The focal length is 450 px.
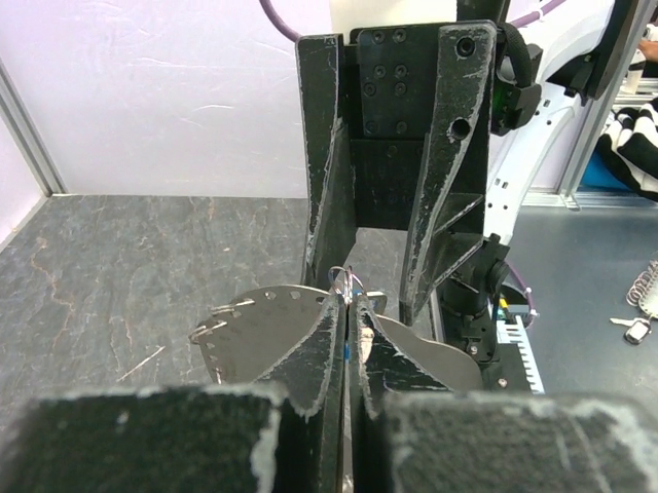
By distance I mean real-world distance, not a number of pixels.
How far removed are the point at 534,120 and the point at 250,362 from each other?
17.97 inches

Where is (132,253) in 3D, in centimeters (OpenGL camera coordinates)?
(-32.6, -1.1, -75.6)

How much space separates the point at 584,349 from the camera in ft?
1.925

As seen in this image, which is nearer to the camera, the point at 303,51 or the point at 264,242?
the point at 303,51

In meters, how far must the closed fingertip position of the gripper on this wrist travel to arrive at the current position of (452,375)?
0.049

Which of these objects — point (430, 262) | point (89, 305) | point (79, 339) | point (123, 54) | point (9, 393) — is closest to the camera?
point (430, 262)

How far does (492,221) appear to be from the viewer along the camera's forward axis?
521mm

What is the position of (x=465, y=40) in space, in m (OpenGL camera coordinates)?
(0.054, 0.081, -0.172)

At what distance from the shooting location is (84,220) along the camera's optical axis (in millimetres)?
825

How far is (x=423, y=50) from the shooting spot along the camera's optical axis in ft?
0.623

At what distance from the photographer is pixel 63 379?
0.582m

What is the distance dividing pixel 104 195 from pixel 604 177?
38.15 inches

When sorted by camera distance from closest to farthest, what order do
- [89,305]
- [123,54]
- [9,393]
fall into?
[9,393] → [89,305] → [123,54]

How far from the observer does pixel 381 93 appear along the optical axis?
20.5 centimetres

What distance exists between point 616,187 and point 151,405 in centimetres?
99.8

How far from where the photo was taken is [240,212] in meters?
0.833

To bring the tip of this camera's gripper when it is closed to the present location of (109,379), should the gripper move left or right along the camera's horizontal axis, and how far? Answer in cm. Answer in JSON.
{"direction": "left", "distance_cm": 28.6}

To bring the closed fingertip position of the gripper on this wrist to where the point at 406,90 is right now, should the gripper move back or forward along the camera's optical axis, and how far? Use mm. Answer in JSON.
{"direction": "forward", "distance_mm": 52}

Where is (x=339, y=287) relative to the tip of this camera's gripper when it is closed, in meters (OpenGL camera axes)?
(-0.003, 0.005, -0.002)

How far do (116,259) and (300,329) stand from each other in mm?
679

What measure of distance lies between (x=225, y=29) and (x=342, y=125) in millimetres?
599

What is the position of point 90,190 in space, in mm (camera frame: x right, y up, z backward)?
(-481, 113, -925)

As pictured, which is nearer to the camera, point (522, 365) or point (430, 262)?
point (430, 262)

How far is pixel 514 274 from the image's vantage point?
0.690 m

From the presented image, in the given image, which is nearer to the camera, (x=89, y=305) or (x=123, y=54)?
(x=89, y=305)

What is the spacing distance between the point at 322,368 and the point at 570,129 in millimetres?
848

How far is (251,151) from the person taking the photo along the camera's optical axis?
0.845 m
